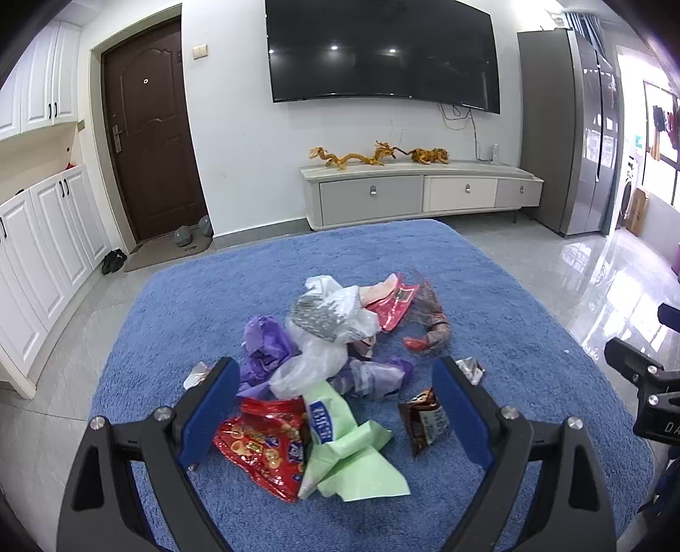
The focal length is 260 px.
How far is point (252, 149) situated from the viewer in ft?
4.13

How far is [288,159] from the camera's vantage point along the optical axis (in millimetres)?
1339

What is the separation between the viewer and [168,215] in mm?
1843

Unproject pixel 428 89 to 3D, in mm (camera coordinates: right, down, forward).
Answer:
(558, -1190, 1176)

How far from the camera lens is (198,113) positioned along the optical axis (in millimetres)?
1059

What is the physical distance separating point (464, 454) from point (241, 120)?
1560 millimetres

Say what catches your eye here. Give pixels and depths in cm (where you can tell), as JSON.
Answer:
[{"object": "pale green wrapper", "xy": [353, 454], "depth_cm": 14.2}, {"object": "red snack bag", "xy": [259, 446], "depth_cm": 15.9}, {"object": "clear plastic bag", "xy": [310, 365]}, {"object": "purple bag", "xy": [266, 344], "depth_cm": 20.8}, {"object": "twisted red-and-clear wrapper", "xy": [440, 331]}, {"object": "pink-red packet", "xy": [391, 302], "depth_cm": 26.5}]

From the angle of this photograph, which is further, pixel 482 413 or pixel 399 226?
pixel 399 226

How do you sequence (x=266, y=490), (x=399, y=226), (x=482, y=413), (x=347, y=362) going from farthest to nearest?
(x=399, y=226)
(x=347, y=362)
(x=266, y=490)
(x=482, y=413)

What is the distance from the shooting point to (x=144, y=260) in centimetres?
158.5

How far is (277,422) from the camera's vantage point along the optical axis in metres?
0.14

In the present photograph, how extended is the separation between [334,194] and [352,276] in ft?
3.25

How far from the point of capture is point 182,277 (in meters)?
0.39

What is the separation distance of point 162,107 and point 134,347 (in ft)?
7.00

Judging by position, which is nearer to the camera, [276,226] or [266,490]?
[266,490]

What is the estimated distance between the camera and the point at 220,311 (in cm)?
30.7

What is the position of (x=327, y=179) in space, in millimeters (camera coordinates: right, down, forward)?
(-39, -511, 1182)

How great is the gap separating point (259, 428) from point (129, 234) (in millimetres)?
2469
